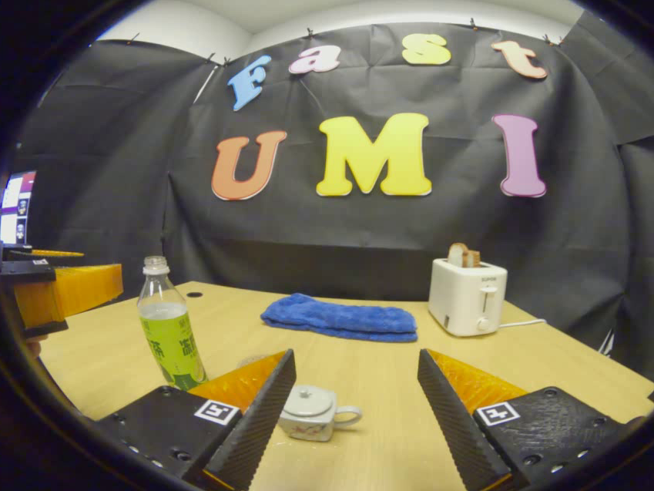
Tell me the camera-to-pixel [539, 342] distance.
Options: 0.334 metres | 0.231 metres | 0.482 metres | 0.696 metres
0.334 metres
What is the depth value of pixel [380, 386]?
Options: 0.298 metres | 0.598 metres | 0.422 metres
0.298 metres
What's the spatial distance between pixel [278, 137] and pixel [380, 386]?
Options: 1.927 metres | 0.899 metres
0.899 metres
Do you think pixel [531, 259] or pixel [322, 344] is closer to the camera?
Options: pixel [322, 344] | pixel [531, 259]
pixel [322, 344]
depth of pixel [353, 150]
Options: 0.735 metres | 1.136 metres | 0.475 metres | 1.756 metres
0.735 metres
